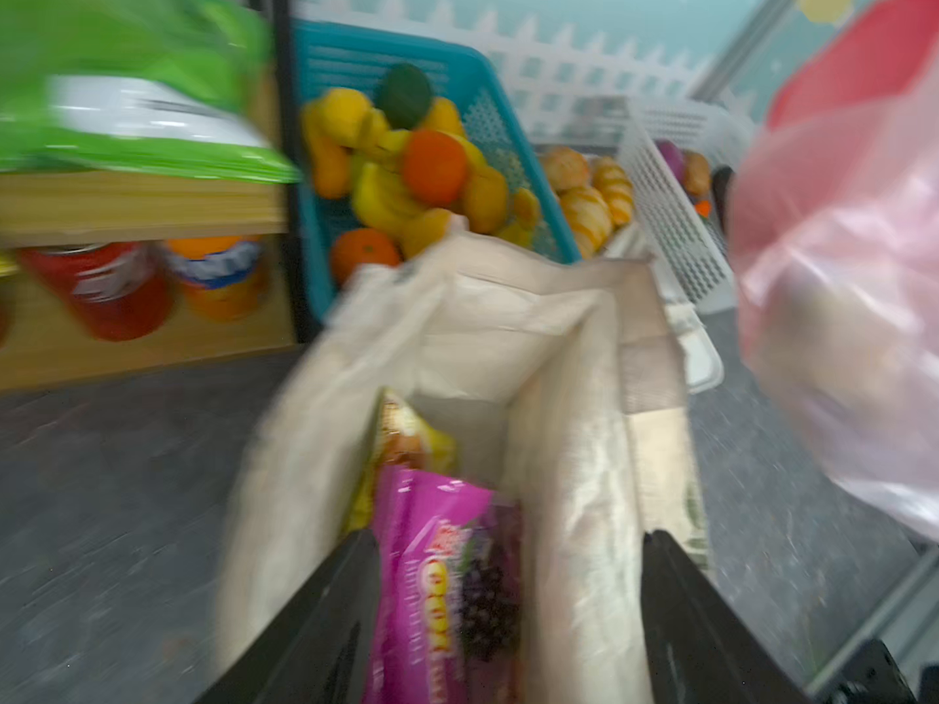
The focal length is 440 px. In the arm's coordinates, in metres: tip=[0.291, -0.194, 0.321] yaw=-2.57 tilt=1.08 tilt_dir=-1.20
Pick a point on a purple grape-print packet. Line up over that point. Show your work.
Purple grape-print packet: pixel (435, 574)
Where the gripper would land: (354, 598)
Error right in the image ≈ 0.023 m
Error up in the image ≈ 0.006 m
Image right, in the arm's axes = (cos(yaw), sin(yaw)) = (cos(-2.57), sin(-2.57)) = (-0.841, -0.541)
Image up, in the arm's axes = (-sin(yaw), cos(yaw)) = (0.541, -0.841)
Move = error right × image right + error up × image up = 0.023 × (-0.841, -0.541) + 0.006 × (0.541, -0.841) = (-0.016, -0.017) m
New position = tip + move = (0.291, -0.194) + (-0.016, -0.017) = (0.275, -0.211) m
Distance to move = √((-0.016)² + (-0.017)²) = 0.023 m
Lined up to begin with (within 0.02 m)? 0.023 ≥ 0.02, so no
